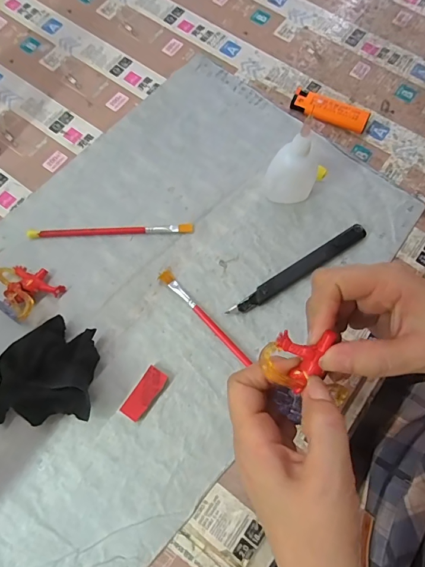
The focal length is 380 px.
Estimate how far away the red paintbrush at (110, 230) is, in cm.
36.5
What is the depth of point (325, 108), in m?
0.395
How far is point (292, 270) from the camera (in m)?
0.341
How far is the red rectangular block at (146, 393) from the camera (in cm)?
31.6
